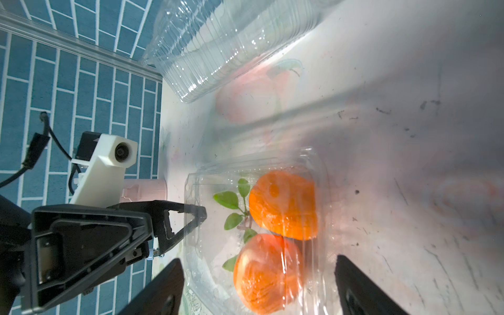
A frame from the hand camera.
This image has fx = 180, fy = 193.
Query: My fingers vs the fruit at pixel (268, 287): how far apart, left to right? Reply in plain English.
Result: It's 1.1 cm right.
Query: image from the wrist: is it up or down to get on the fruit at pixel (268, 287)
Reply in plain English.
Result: In the picture, down.
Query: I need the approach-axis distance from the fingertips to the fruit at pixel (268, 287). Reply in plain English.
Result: It's 2.0 cm.
